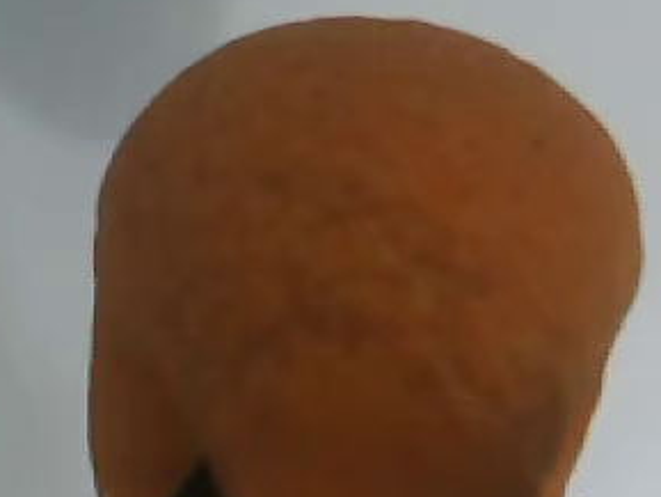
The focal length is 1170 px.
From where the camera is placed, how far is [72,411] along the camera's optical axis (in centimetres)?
33.9

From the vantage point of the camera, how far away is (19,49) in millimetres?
338

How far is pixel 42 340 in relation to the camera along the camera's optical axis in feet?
1.11

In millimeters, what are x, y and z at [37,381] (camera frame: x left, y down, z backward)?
(84, 38, -339)

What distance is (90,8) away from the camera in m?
0.34

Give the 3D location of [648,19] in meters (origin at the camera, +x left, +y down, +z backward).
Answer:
(-0.089, -0.064, -0.327)

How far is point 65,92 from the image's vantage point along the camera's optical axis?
0.34 m

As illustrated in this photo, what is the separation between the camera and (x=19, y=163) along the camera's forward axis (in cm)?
33.9

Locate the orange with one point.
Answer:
[360, 328]

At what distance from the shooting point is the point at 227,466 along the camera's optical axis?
103mm

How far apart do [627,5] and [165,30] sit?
13.2cm

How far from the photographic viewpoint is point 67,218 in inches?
13.31
